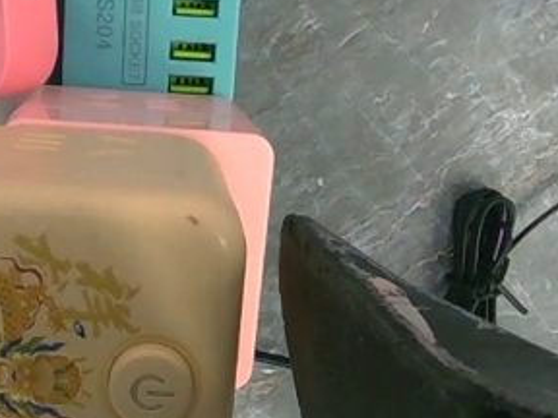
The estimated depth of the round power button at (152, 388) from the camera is 0.124 metres.
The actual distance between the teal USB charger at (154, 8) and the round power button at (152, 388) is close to 0.132 metres.
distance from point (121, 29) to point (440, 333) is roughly 0.156 metres
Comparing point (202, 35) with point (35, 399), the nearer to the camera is point (35, 399).
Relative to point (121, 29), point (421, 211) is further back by 0.054 metres.
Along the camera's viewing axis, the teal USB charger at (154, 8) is 0.227 metres out.
